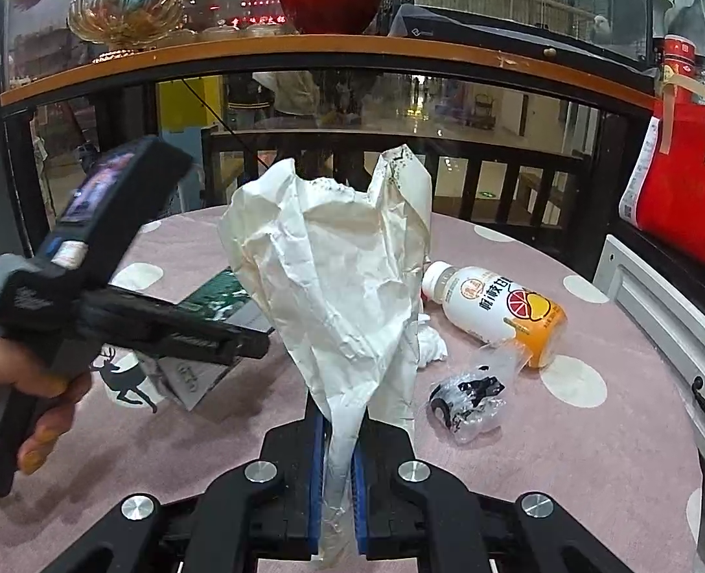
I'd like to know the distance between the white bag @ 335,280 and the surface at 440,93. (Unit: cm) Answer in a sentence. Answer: Going straight from the white bag @ 335,280 to the surface at 440,93 covers 125.0cm.
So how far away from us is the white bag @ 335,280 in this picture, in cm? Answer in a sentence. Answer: The white bag @ 335,280 sits 9.3cm from the camera.
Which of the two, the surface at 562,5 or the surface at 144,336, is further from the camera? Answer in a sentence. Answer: Between the surface at 562,5 and the surface at 144,336, the object deeper in the scene is the surface at 562,5.
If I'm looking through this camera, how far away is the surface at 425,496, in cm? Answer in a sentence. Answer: The depth of the surface at 425,496 is 7.1cm.
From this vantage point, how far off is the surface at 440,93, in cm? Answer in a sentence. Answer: The estimated depth of the surface at 440,93 from the camera is 114.5cm.
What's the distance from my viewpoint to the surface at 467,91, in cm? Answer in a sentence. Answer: Relative to the camera, the surface at 467,91 sits at a depth of 113.8cm.
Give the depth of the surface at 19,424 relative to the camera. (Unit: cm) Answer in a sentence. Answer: As far as I can tell, the surface at 19,424 is 14.0cm from the camera.
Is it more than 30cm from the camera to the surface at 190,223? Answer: Yes.
